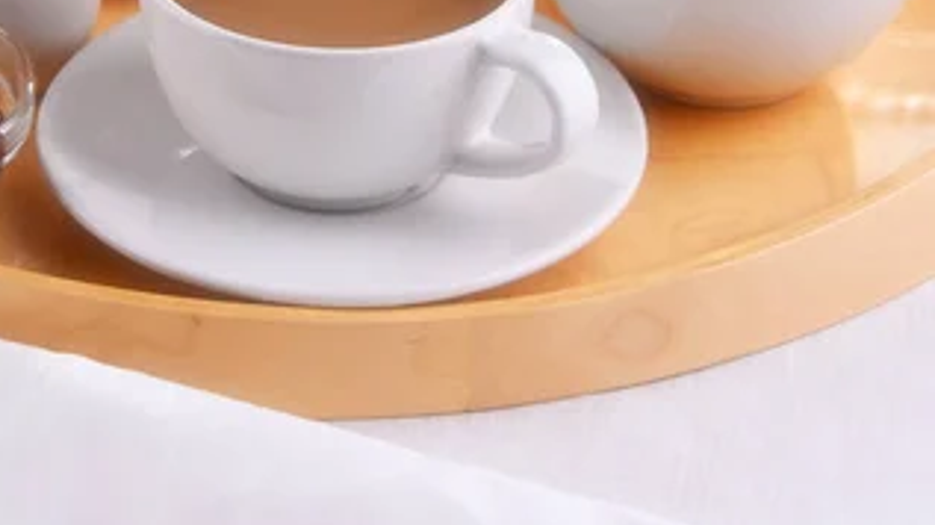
### What's the depth of the spot at (794, 199) in this frame? Use a full sentence.
Along the camera's viewing axis, the spot at (794, 199) is 36.8 inches out.

### Find out if the white saucer is farther than 21 inches from the camera
Yes.

### Report the point-to-point distance between the white coffee cup at (358, 87) and the spot at (788, 355). Use a full sentence.
distance from the white coffee cup at (358, 87) to the spot at (788, 355) is roughly 4.8 inches

### What is the Euclidean distance between the white saucer at (317, 249) and the spot at (794, 199)? Use a full sentence.
The actual distance between the white saucer at (317, 249) and the spot at (794, 199) is close to 4.9 inches.

